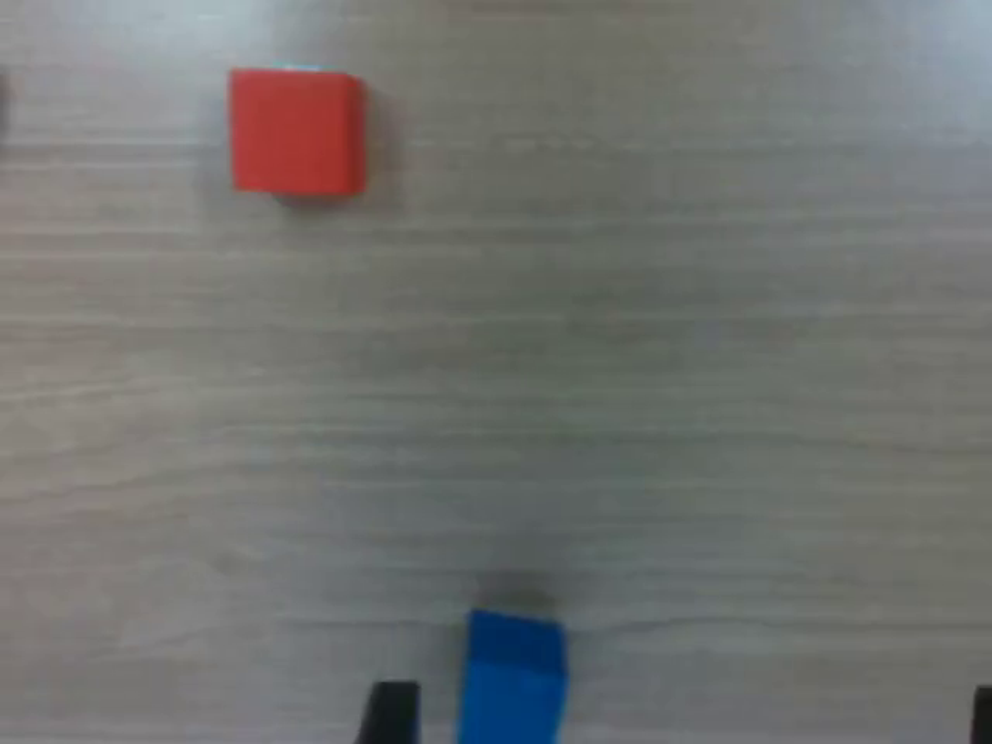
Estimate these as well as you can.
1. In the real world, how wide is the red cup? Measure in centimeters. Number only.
Not in frame
